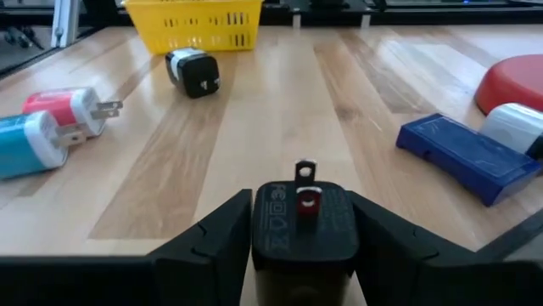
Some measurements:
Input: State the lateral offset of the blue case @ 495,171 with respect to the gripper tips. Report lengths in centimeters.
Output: 10.0 cm right
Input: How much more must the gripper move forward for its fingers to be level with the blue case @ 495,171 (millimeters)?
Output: around 29 mm
